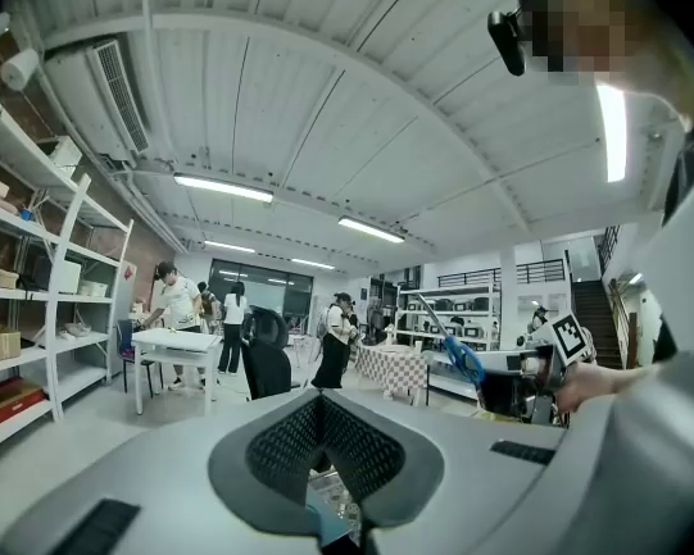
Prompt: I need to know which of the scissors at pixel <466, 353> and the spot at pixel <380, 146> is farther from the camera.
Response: The spot at pixel <380, 146>

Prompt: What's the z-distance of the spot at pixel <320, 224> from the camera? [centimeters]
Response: Roughly 357 centimeters

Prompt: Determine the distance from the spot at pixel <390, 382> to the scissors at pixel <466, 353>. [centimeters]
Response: Roughly 217 centimeters

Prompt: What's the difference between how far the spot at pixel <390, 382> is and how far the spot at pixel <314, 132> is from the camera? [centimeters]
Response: Roughly 40 centimeters

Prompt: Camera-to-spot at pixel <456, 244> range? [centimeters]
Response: Roughly 377 centimeters

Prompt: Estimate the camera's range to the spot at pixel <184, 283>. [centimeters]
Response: Roughly 176 centimeters

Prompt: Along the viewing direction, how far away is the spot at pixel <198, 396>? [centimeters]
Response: Roughly 159 centimeters

